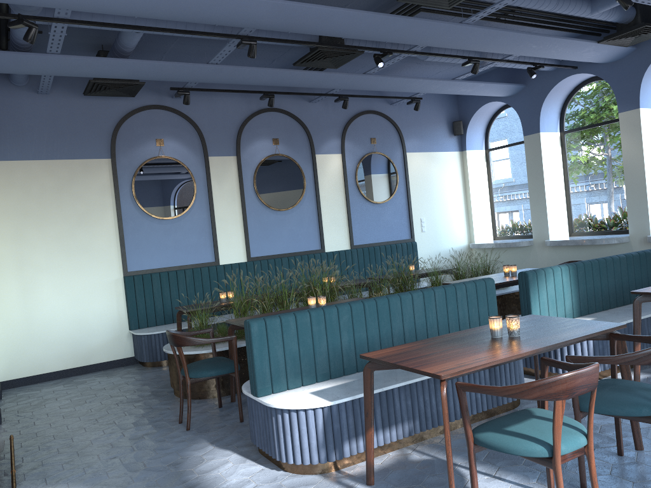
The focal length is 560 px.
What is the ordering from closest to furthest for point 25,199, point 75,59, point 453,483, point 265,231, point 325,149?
point 453,483 → point 75,59 → point 25,199 → point 265,231 → point 325,149

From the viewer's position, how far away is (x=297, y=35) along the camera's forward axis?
6.21 metres

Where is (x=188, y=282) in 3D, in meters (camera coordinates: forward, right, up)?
(7.64, -1.86, -0.52)

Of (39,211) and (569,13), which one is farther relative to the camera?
(39,211)

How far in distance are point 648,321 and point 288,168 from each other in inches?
206

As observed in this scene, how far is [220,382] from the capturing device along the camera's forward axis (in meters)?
5.35

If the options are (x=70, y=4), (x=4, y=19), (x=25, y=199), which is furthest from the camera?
(x=25, y=199)

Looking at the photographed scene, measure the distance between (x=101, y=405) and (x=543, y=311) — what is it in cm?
425

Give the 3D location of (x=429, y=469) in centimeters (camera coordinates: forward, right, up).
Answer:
(336, 62, -134)

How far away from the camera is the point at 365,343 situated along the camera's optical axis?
4.03 m

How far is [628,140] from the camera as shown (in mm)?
7594

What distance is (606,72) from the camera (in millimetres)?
7774

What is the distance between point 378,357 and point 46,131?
567 cm

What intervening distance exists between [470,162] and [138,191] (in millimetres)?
5873

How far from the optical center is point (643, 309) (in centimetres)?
527

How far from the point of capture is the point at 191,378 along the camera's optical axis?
14.8ft

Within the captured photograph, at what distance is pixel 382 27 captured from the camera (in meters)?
5.50

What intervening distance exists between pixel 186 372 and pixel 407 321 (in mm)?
1800

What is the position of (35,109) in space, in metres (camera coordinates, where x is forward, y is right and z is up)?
(6.85, -3.53, 1.63)

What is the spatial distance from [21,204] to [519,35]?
6.12 metres

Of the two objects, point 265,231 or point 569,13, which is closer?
point 569,13

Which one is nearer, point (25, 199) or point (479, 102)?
point (25, 199)

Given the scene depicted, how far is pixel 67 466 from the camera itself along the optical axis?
13.1 feet
